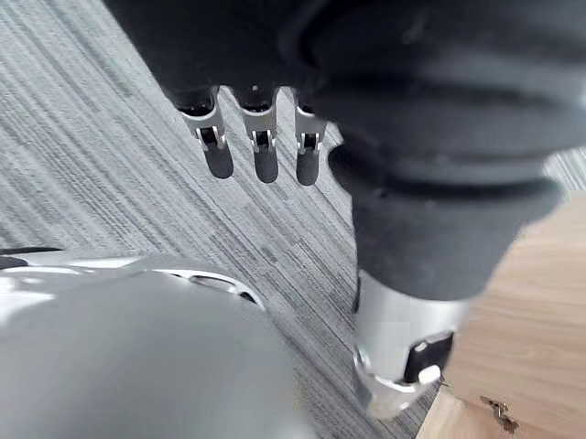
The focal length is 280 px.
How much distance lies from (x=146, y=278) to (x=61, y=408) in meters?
0.090

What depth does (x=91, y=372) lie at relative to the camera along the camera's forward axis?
84 millimetres

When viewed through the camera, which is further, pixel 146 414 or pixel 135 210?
pixel 135 210

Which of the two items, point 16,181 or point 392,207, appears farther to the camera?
point 16,181

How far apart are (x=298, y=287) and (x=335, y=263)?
122 millimetres

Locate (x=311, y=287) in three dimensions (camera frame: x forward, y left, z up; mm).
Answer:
(669, -25, -145)

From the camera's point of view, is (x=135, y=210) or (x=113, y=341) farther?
(x=135, y=210)

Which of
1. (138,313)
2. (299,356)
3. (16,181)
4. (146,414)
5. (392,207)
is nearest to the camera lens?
(392,207)

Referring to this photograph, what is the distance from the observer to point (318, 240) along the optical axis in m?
0.698

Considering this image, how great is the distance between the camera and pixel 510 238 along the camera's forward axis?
4.5 cm

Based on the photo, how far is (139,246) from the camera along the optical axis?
514 mm

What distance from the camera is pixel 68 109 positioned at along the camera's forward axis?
50.0cm

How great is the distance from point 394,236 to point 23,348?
0.354 ft

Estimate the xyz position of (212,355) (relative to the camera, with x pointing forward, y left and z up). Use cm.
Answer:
(13.2, 4.2, -6.1)

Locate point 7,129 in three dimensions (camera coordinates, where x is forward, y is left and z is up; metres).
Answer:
(0.454, 0.485, 0.162)

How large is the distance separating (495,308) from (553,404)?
8.52 inches

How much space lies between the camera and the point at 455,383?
28.04 inches

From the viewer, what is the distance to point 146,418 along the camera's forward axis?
80 mm

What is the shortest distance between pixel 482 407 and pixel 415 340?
0.843 meters

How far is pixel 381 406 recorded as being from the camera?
8.4cm

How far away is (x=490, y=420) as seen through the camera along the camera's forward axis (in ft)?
2.230

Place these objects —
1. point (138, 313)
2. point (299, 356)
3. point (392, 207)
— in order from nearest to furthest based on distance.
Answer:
point (392, 207)
point (138, 313)
point (299, 356)

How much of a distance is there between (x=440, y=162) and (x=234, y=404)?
4.82 inches
